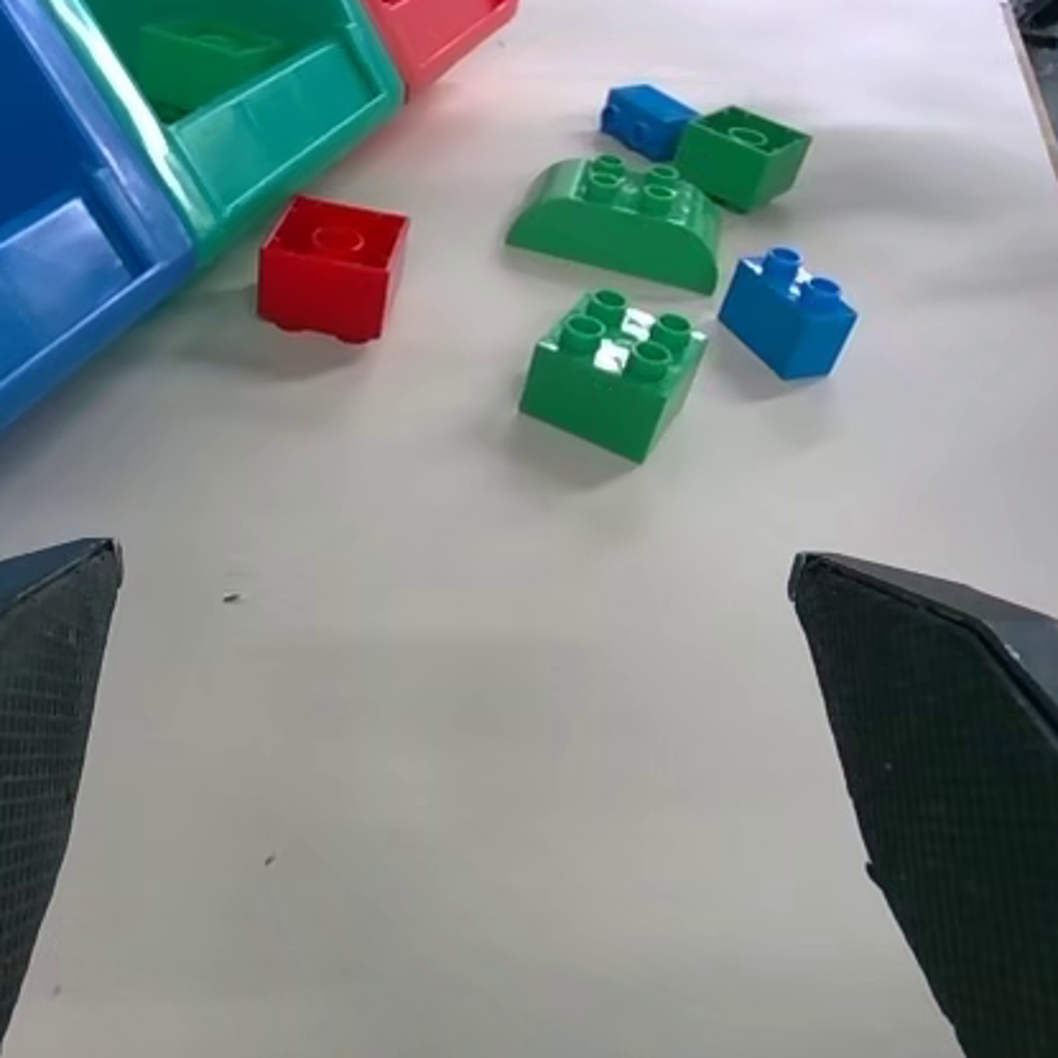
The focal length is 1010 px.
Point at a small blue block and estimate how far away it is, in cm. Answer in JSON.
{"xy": [786, 314], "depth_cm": 26.3}
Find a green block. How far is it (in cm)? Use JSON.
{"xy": [610, 373], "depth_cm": 22.6}
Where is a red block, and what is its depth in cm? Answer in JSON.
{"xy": [332, 256], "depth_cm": 24.8}
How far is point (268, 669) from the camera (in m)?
0.179
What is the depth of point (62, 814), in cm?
8.4
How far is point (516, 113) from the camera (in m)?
0.386
